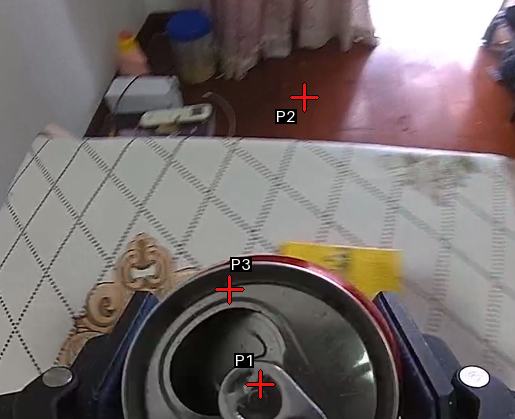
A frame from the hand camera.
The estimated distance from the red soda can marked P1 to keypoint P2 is 41.8 inches.
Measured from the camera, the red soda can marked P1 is 2.8 inches away.
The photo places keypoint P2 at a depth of 42.1 inches.
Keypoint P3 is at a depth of 3.3 inches.
